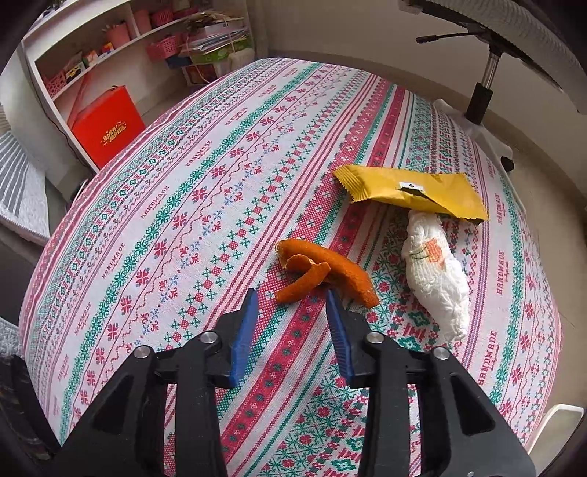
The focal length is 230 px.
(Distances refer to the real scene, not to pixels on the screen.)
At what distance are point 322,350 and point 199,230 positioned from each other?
0.125 m

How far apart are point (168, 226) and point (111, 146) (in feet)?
2.625

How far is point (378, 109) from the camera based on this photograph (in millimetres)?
232

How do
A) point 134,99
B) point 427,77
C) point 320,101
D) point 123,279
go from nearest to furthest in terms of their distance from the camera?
point 123,279
point 320,101
point 427,77
point 134,99

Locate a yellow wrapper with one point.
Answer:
(411, 190)

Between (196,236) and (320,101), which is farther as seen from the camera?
(320,101)

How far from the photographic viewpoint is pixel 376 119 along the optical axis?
21.9 cm

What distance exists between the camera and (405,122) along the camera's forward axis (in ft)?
0.713

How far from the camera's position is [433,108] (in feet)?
0.806

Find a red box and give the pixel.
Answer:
(106, 128)

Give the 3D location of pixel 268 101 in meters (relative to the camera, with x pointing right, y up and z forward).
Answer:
(-0.033, 0.181, 0.255)

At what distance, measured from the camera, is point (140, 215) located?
0.605 ft

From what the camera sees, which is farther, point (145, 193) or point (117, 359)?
point (145, 193)

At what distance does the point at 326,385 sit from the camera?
111mm

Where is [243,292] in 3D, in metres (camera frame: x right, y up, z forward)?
(-0.033, -0.034, 0.144)

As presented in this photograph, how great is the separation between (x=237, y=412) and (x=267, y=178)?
0.177m

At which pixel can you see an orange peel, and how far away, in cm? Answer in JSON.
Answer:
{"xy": [323, 268], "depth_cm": 12.5}

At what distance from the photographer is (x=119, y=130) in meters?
0.591

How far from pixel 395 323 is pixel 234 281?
109mm

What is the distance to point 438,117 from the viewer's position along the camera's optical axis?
0.231m
